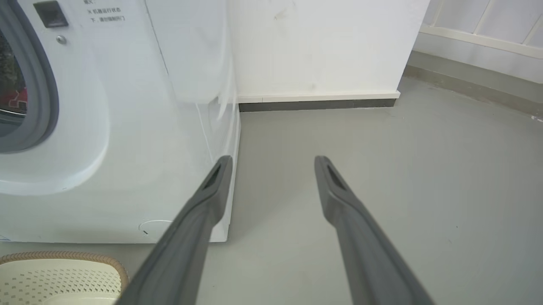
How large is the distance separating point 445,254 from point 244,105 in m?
0.817

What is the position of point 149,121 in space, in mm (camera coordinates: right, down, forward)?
(-146, -34, 251)

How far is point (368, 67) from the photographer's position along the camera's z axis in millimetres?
824

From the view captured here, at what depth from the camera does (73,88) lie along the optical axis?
0.788 feet

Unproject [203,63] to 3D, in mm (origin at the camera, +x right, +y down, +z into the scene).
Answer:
(-114, -149, 358)

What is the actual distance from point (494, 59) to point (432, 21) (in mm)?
404

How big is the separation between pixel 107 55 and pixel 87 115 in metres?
0.115

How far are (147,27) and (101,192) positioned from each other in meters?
0.294

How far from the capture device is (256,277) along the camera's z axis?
0.451 meters

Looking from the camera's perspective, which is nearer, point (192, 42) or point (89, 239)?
point (192, 42)

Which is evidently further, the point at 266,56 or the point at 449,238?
the point at 266,56

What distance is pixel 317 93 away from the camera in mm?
891

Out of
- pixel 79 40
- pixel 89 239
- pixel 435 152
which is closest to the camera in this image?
pixel 79 40

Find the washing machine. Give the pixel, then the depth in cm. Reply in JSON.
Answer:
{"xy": [127, 127], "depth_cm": 25.5}

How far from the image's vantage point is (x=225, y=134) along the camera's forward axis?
1.718 feet

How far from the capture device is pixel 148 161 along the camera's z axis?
0.296m

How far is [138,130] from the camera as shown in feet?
0.852

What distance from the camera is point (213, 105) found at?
414 millimetres
